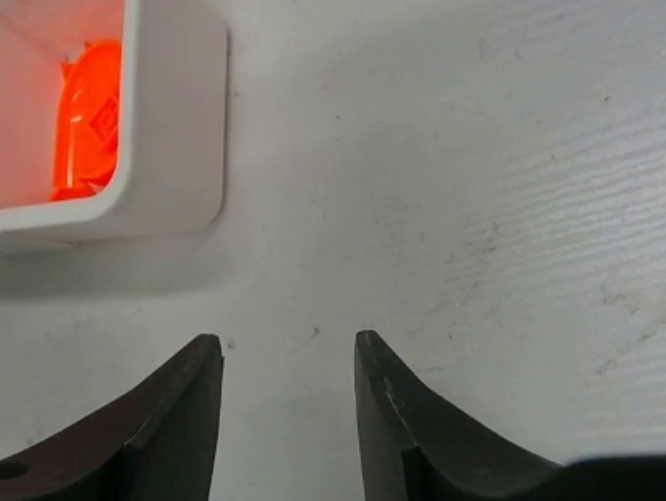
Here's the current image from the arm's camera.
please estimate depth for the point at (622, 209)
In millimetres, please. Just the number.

178

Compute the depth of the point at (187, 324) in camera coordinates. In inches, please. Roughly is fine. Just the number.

9

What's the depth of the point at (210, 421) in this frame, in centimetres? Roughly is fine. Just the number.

13

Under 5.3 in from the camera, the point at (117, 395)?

no

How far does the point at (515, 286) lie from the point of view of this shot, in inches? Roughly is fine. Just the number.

7

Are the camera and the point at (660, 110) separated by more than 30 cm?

no

